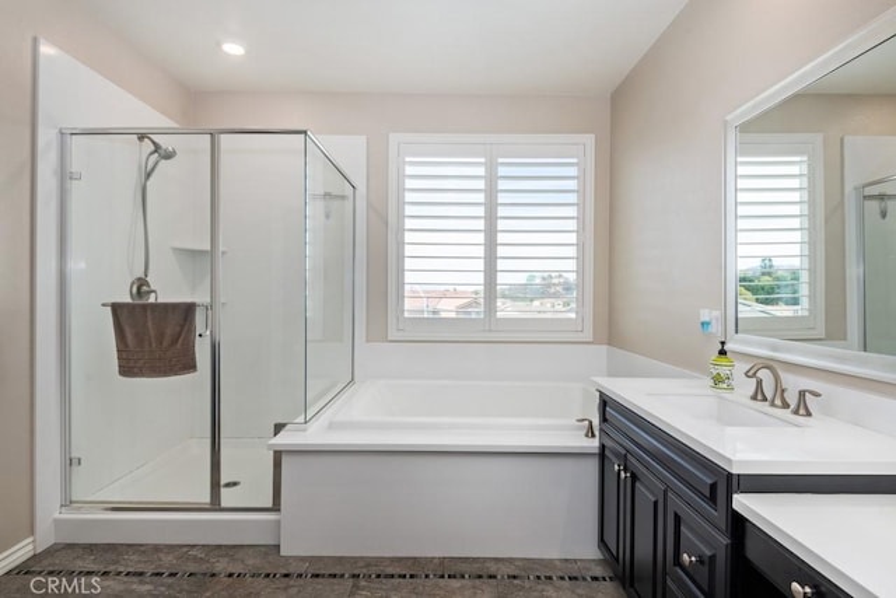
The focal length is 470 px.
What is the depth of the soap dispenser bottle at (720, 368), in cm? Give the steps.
Endpoints: (722, 340), (722, 390)
Real span ≈ 19.6 cm
Span in the image = 390 - 340 = 50 px
Distance = focal length · real span / span in the image = 470 · 19.6 / 50 = 184.2 cm
